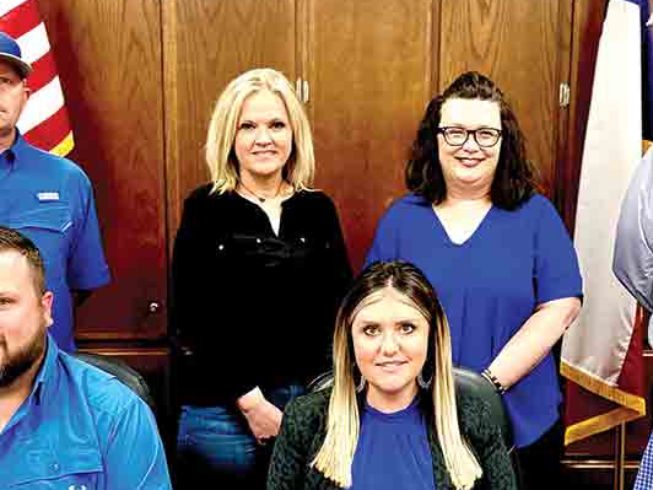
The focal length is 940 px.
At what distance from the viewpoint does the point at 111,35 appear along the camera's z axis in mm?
3258

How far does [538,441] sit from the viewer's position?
2679mm

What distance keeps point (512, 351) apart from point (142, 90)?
5.21ft

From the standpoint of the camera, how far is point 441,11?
327 centimetres

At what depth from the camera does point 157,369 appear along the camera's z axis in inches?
133

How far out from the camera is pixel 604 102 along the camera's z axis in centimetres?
312

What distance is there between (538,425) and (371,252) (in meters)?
0.69

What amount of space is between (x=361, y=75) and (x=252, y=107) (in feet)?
2.60

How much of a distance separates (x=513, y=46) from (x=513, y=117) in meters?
0.71

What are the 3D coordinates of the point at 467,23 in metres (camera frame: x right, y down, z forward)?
(0.49, -0.76, 3.27)

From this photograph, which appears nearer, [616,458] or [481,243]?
[481,243]

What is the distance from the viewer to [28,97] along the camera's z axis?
9.99ft

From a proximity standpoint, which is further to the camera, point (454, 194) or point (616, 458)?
point (616, 458)

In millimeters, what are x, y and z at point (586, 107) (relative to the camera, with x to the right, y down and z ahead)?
(912, -483, 3286)

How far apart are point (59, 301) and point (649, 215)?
1.73 metres

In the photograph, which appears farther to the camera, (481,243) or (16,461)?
(481,243)

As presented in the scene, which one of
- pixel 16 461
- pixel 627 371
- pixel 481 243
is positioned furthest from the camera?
pixel 627 371

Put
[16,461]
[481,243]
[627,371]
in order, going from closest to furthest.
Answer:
[16,461]
[481,243]
[627,371]

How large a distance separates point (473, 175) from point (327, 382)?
2.79 feet

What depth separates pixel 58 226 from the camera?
2709 mm

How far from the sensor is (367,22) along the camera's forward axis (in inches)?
129

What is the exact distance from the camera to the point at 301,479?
1.92m

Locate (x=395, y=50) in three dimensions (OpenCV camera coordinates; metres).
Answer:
(0.24, -0.67, 3.29)
